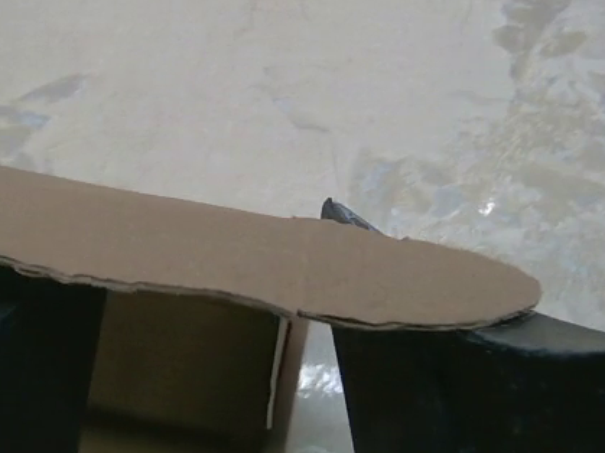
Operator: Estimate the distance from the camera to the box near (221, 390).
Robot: I'd estimate 21.8 cm.
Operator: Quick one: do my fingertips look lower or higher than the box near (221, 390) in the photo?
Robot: In the photo, the fingertips appear higher than the box near (221, 390).
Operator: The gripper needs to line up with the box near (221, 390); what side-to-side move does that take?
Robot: 0.3 cm to the right or so.
